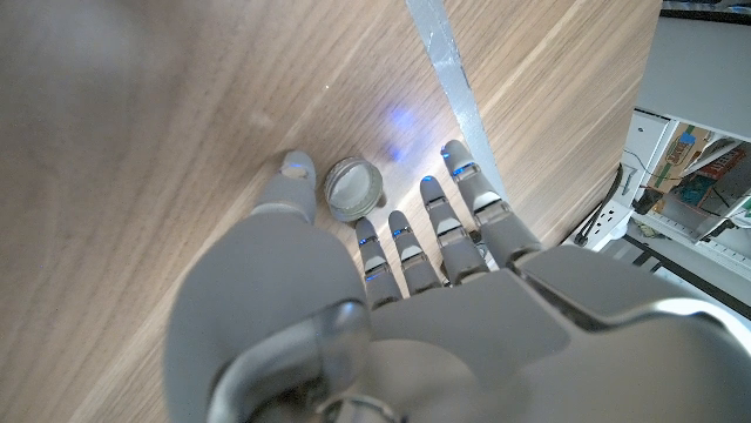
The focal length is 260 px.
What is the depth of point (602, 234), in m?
0.492
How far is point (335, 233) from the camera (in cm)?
19.8
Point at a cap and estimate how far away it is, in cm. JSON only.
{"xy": [352, 188], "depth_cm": 17.9}
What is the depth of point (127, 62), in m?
0.097
